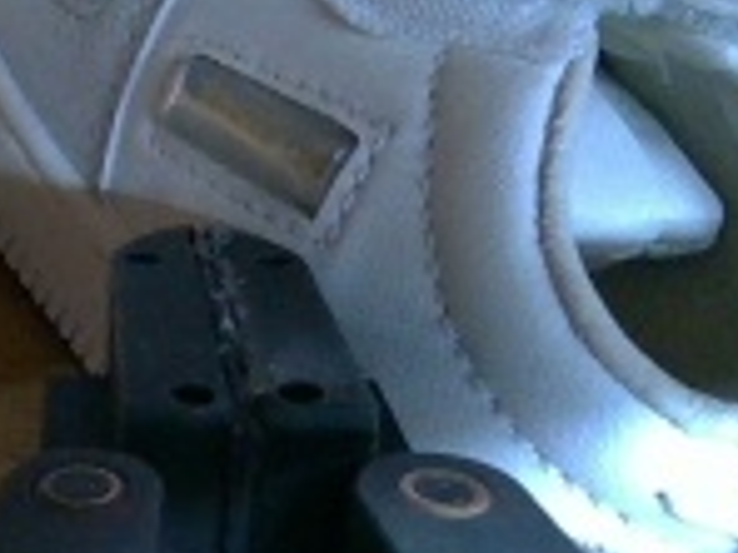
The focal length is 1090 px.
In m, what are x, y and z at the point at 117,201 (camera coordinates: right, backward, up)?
(-0.029, -0.121, 0.009)

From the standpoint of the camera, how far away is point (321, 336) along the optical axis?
9.1 cm

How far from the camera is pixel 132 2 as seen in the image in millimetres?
133

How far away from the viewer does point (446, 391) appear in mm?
99

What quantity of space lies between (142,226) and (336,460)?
4.9 centimetres

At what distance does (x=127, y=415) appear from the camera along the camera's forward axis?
0.260ft

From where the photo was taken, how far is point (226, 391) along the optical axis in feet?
0.274

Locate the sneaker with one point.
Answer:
(446, 141)

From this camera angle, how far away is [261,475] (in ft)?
0.262

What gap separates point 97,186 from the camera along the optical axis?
122 mm

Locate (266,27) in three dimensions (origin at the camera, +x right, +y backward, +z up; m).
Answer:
(-0.012, -0.126, 0.029)

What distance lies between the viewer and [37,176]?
0.121m
